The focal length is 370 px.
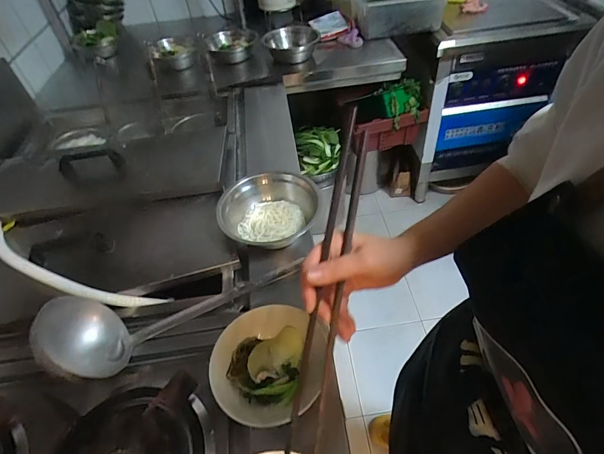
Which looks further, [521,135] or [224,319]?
[224,319]

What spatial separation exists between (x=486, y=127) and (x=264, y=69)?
945mm

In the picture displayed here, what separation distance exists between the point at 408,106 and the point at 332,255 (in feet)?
4.036

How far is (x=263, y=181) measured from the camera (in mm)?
738

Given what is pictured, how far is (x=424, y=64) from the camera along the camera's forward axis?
1.325 metres

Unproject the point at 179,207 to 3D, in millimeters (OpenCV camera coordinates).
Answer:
(-238, -39, 729)

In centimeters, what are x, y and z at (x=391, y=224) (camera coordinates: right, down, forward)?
(44.6, -1.2, 182.0)

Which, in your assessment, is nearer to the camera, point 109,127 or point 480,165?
point 109,127

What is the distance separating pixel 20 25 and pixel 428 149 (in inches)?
58.81

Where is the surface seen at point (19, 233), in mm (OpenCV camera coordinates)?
(-554, 14, 745)

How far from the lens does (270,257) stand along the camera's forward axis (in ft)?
2.224

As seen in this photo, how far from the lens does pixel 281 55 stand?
1.149m

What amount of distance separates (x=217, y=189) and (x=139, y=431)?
0.440 meters

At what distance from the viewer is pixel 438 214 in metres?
0.411

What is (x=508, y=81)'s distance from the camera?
1374mm

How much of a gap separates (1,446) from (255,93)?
0.954 metres

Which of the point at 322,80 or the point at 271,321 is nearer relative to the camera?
the point at 271,321

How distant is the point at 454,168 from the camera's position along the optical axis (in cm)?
163.7

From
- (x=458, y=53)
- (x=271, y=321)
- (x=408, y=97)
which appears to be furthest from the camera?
(x=408, y=97)

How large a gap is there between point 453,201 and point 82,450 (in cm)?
54.5

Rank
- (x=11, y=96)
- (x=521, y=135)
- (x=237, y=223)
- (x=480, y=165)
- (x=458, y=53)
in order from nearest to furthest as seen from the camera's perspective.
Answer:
1. (x=521, y=135)
2. (x=237, y=223)
3. (x=11, y=96)
4. (x=458, y=53)
5. (x=480, y=165)

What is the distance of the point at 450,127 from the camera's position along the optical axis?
4.822ft

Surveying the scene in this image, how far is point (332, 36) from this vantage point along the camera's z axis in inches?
49.49
